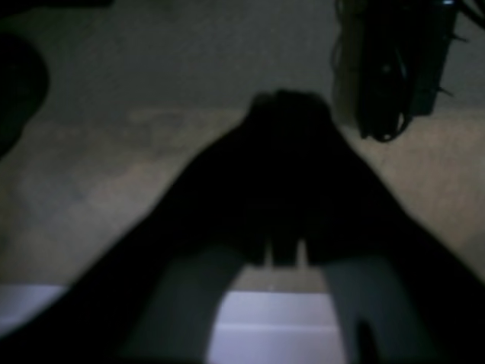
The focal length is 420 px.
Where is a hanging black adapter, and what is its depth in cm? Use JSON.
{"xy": [403, 43], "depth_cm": 56.7}
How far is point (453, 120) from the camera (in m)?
0.723
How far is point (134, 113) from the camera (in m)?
0.760
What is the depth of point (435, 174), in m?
0.797
